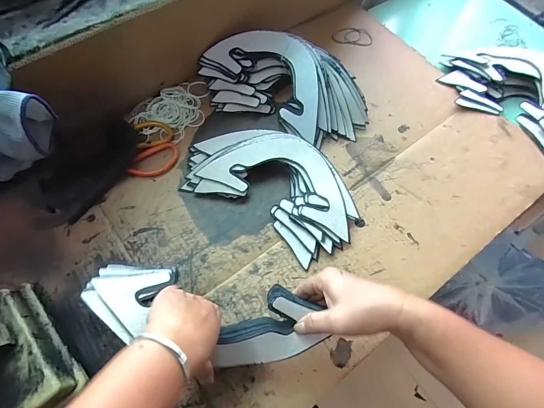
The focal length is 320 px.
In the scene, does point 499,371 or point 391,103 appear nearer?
point 499,371

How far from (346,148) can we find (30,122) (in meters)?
0.462

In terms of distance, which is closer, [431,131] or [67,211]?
[67,211]

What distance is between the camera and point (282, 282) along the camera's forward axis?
18.26 inches

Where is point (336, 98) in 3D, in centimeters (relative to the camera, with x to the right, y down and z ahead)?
(11.5, -18.9, 56.7)

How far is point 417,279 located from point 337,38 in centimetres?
51.9

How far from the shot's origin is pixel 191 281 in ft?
1.514

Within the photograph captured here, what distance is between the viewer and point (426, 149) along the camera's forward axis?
57.0cm

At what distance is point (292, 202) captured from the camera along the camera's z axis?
498 millimetres

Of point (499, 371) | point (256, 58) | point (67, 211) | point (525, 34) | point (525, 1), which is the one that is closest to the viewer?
point (499, 371)

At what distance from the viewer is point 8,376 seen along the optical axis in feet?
1.175

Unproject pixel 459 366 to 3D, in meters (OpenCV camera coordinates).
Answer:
(0.171, 0.148, 0.291)

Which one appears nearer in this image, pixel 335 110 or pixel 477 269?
pixel 335 110

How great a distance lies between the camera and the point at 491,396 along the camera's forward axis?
27.5 cm

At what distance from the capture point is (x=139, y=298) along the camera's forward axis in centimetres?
35.0

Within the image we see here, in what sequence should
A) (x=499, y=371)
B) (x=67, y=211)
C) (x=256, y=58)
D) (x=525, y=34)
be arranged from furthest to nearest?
(x=525, y=34) → (x=256, y=58) → (x=67, y=211) → (x=499, y=371)

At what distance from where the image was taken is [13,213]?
48.4cm

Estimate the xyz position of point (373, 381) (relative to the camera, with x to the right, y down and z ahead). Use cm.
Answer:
(33.9, 59.5, 106.5)

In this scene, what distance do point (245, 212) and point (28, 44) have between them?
15.02 inches

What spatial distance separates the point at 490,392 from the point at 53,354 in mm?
473

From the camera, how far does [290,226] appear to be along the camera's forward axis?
1.604 feet

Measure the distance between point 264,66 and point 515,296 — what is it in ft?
3.682

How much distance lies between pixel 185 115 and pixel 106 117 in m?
0.129
